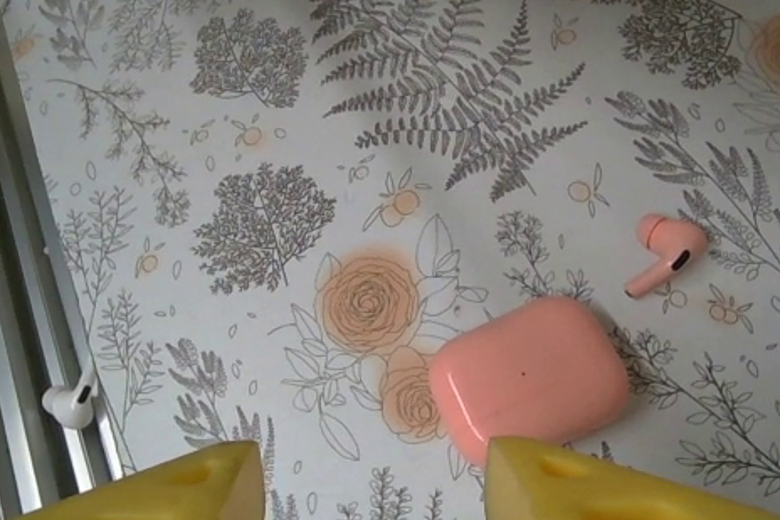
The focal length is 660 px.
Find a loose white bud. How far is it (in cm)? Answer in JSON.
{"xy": [73, 404], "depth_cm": 26.6}
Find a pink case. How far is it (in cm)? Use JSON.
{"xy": [530, 379], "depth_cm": 20.6}
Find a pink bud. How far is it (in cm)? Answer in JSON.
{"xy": [664, 256], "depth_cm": 22.0}
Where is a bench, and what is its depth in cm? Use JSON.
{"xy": [379, 86], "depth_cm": 29.2}
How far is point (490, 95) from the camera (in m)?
0.276
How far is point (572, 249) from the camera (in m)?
0.240
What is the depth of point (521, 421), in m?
0.201
